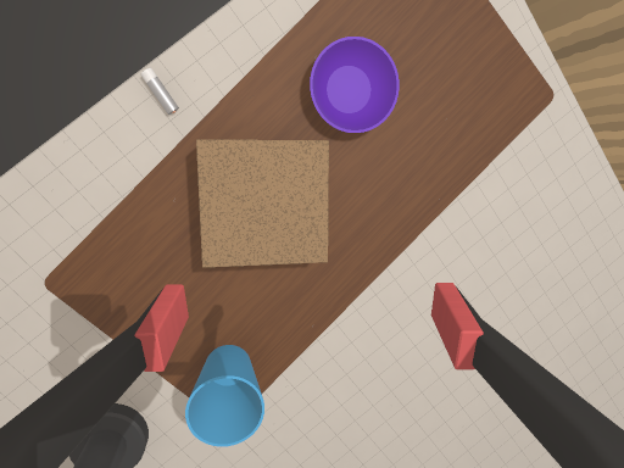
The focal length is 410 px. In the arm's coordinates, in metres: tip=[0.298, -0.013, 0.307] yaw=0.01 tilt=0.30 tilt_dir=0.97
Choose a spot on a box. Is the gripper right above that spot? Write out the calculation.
Box: pixel (263, 201)
Going straight down, the gripper lands at: (263, 207)
Gap right in the picture ≈ 0.001 m
Gap up in the picture ≈ 0.006 m
Picture right, in the arm's axes = (cos(yaw), sin(yaw)) = (cos(0.01), sin(0.01)) = (1.000, 0.010)
Picture up, in the arm's axes = (-sin(yaw), cos(yaw)) = (-0.010, 1.000)
Move = gap right × picture right + gap up × picture up = 0.001 × (1.000, 0.010) + 0.006 × (-0.010, 1.000) = (0.001, 0.006) m
New position = tip + move = (0.298, -0.013) + (0.001, 0.006) = (0.299, -0.007) m
Distance to move = √(0.001² + 0.006²) = 0.006 m
Lined up (within 0.02 m)? 0.006 < 0.02, so yes
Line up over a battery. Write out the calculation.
Battery: pixel (160, 90)
Going straight down, the gripper lands at: (263, 207)
Gap right in the picture ≈ -0.106 m
Gap up in the picture ≈ 0.125 m
Picture right, in the arm's axes = (cos(yaw), sin(yaw)) = (cos(0.01), sin(0.01)) = (1.000, 0.010)
Picture up, in the arm's axes = (-sin(yaw), cos(yaw)) = (-0.010, 1.000)
Move = gap right × picture right + gap up × picture up = -0.106 × (1.000, 0.010) + 0.125 × (-0.010, 1.000) = (-0.107, 0.124) m
New position = tip + move = (0.298, -0.013) + (-0.107, 0.124) = (0.191, 0.111) m
Distance to move = √((-0.107)² + 0.124²) = 0.164 m
Lined up before moving (within 0.02 m)? 0.164 ≥ 0.02, so no
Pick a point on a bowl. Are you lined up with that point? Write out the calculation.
Bowl: pixel (354, 84)
Going straight down, the gripper lands at: (263, 207)
Gap right in the picture ≈ 0.116 m
Gap up in the picture ≈ 0.138 m
Picture right, in the arm's axes = (cos(yaw), sin(yaw)) = (cos(0.01), sin(0.01)) = (1.000, 0.010)
Picture up, in the arm's axes = (-sin(yaw), cos(yaw)) = (-0.010, 1.000)
Move = gap right × picture right + gap up × picture up = 0.116 × (1.000, 0.010) + 0.138 × (-0.010, 1.000) = (0.115, 0.139) m
New position = tip + move = (0.298, -0.013) + (0.115, 0.139) = (0.413, 0.126) m
Distance to move = √(0.115² + 0.139²) = 0.180 m
Lined up (within 0.02 m)? 0.180 ≥ 0.02, so no
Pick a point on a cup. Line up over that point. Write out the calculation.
Cup: pixel (226, 400)
Going straight down, the gripper lands at: (263, 207)
Gap right in the picture ≈ -0.050 m
Gap up in the picture ≈ -0.243 m
Picture right, in the arm's axes = (cos(yaw), sin(yaw)) = (cos(0.01), sin(0.01)) = (1.000, 0.010)
Picture up, in the arm's axes = (-sin(yaw), cos(yaw)) = (-0.010, 1.000)
Move = gap right × picture right + gap up × picture up = -0.050 × (1.000, 0.010) + (-0.243) × (-0.010, 1.000) = (-0.048, -0.243) m
New position = tip + move = (0.298, -0.013) + (-0.048, -0.243) = (0.250, -0.256) m
Distance to move = √((-0.048)² + (-0.243)²) = 0.248 m
Lined up before moving (within 0.02 m)? 0.248 ≥ 0.02, so no
